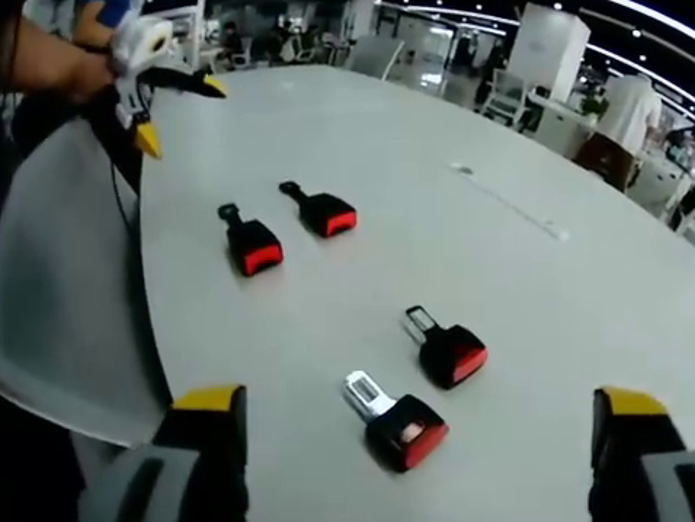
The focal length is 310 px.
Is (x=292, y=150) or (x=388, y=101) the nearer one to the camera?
(x=292, y=150)

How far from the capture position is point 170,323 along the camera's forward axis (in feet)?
0.883

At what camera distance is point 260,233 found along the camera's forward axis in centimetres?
33.7

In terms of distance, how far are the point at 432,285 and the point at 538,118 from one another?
316.4 centimetres

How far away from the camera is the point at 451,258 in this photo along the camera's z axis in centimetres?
37.1

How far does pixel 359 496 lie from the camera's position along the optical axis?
171mm

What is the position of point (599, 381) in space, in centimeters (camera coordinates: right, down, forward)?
(26.6, 13.7, 23.1)

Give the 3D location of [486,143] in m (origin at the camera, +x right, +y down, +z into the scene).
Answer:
(0.389, -0.345, 0.775)

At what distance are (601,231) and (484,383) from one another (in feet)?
1.618

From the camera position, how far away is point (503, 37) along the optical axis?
13.888 ft

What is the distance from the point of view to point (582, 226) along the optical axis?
47.9 cm

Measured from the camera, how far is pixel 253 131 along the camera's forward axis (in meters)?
0.667

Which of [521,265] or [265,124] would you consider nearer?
[521,265]

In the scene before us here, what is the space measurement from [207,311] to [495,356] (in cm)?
28.8

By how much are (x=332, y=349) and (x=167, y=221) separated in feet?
1.008

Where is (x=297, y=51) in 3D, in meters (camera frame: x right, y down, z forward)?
(-1.112, -3.811, 4.686)

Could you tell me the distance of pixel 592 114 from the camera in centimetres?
203.0

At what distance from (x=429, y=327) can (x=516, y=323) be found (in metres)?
0.108

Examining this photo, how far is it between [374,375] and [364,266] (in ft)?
0.443

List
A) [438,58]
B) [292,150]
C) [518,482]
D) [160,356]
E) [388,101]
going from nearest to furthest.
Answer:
[518,482] < [160,356] < [292,150] < [388,101] < [438,58]

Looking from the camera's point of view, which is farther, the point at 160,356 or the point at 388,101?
the point at 388,101

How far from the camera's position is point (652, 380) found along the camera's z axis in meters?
0.218

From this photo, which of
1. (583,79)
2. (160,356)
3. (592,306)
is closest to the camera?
(160,356)
